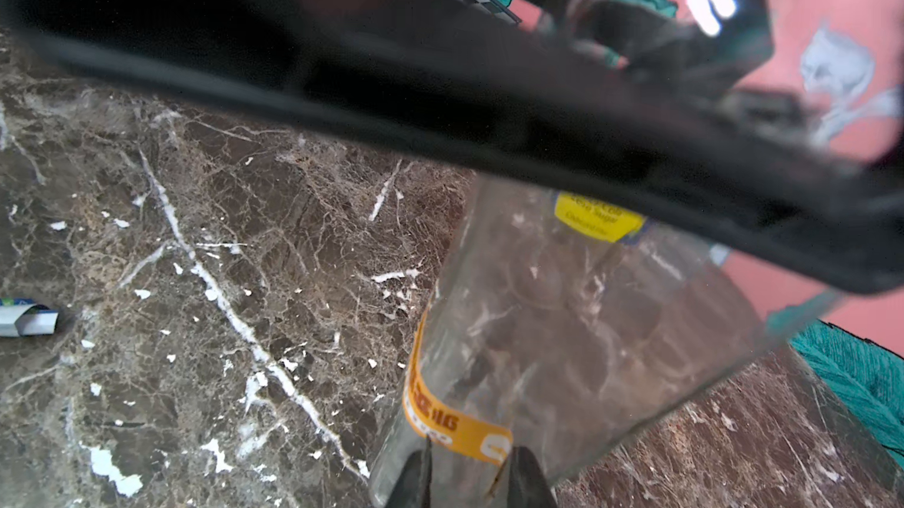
the curled silver scrap at [8, 320] distance (gripper tips) (cm) = 25.2
